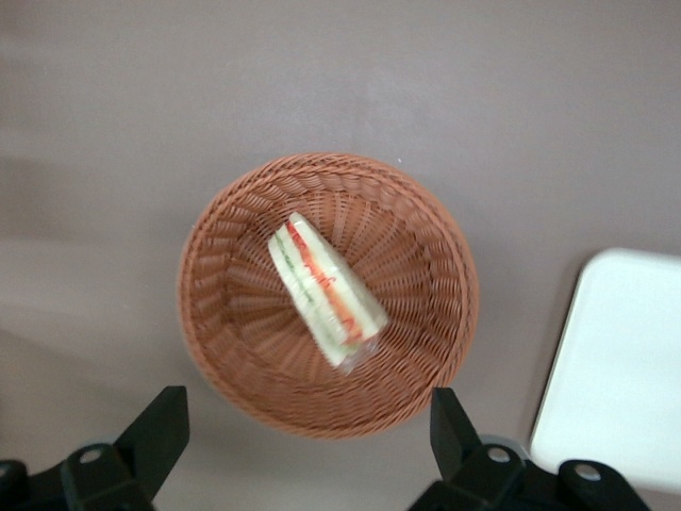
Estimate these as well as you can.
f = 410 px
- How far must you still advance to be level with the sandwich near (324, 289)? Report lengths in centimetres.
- Roughly 19.3 centimetres
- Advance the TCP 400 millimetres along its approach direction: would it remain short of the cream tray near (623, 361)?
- No
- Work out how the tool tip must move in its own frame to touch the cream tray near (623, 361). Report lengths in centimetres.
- Right: 32.9 centimetres, down: 10.9 centimetres and forward: 28.3 centimetres
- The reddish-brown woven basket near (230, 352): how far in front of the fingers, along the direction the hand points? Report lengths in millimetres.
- Roughly 271 millimetres
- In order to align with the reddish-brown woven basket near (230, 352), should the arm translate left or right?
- Left
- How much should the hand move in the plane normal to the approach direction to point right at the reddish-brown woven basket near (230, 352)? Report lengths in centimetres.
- Left: 10.8 centimetres and down: 9.3 centimetres
